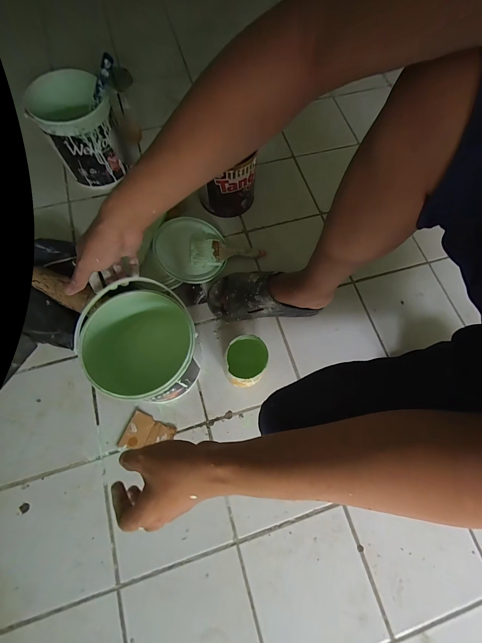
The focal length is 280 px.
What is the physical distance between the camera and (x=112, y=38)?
34.70 inches

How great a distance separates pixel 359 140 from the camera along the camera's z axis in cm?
84.6

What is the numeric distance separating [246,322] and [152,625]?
22.53 inches

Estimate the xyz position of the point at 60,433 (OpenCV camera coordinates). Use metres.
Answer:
(-0.365, 0.227, 0.561)

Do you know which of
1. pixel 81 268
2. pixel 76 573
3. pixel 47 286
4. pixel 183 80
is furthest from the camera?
pixel 183 80

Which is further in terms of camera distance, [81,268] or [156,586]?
[156,586]

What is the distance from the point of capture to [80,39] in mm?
862

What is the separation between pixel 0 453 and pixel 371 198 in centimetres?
77.3

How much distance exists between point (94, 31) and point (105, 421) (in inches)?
45.32

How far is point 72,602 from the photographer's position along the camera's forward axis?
0.477 m

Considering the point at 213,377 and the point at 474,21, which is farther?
the point at 213,377

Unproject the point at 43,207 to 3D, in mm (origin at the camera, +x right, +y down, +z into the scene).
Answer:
(-523, -301, 735)

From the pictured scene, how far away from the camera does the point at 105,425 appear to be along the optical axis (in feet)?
1.873

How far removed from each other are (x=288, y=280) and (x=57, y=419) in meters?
0.556

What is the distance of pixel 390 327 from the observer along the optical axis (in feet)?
2.171

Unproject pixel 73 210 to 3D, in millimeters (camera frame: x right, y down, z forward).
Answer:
(-446, -294, 738)

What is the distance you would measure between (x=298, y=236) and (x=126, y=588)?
809mm

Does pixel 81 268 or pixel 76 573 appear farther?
pixel 76 573

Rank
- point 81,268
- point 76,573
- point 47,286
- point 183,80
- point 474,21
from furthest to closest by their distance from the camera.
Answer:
point 183,80
point 47,286
point 76,573
point 81,268
point 474,21

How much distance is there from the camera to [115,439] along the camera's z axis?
1.850 ft

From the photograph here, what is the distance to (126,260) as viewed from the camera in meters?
0.463

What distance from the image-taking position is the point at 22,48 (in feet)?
2.782

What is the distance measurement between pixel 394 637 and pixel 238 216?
903 mm
